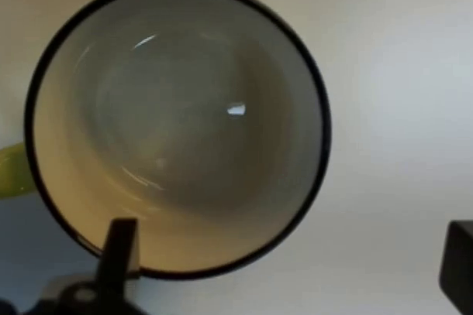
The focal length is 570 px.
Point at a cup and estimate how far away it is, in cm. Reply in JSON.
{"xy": [179, 131], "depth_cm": 24.9}
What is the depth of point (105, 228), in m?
0.207
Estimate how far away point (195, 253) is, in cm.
19.5
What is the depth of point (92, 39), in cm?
19.6
